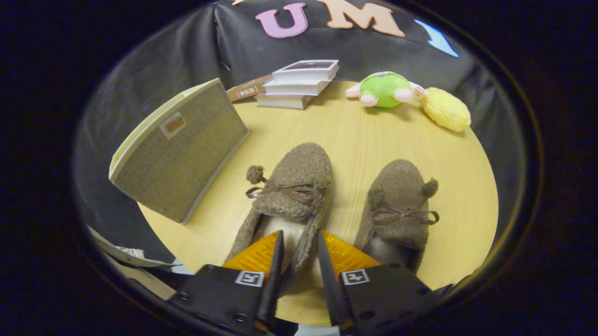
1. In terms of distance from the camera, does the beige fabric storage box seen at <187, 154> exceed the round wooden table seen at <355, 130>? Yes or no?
No
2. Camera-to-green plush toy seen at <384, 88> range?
27.3 centimetres
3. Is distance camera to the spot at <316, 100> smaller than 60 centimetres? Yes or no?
Yes
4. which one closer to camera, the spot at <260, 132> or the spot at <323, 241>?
The spot at <323, 241>
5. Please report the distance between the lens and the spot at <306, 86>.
32.3 centimetres
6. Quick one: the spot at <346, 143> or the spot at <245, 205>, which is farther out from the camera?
The spot at <346, 143>
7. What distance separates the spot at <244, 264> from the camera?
7.9 centimetres
